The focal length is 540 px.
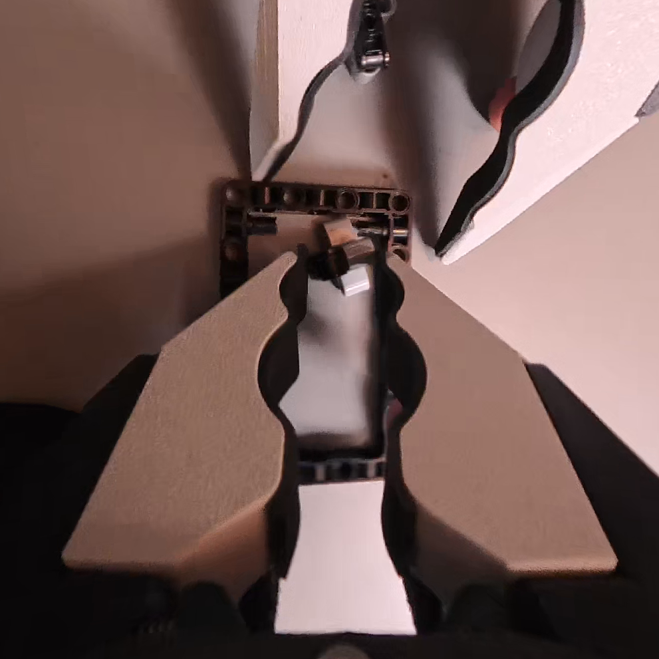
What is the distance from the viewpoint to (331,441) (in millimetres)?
171

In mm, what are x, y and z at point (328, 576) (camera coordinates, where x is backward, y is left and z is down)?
(-175, 0, 78)

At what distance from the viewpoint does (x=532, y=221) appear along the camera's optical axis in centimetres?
17.4

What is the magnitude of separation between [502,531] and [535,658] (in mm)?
17

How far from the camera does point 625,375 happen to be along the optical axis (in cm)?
18.6

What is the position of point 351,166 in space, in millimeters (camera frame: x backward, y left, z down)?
(-162, -7, -51)

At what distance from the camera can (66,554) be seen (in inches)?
2.62

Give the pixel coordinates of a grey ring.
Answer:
[388, 3]

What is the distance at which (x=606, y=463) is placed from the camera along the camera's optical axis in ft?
0.25

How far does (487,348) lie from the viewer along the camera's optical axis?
97 mm

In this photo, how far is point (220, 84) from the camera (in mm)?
153

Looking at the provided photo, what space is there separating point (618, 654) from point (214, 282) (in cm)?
13.1

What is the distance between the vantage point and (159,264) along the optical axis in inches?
6.15
